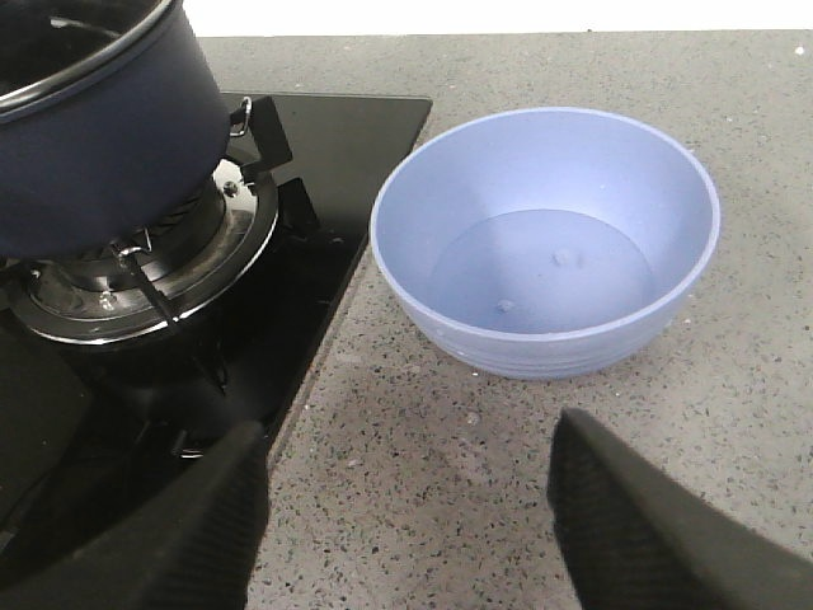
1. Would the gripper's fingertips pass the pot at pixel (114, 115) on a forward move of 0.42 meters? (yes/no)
Yes
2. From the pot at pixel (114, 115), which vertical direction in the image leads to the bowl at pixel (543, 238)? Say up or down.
Down
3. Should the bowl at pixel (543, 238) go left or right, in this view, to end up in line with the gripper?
Left
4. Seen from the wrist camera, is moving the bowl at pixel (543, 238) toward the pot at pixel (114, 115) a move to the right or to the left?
Left
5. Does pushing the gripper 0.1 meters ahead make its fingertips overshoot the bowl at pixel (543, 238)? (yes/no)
No
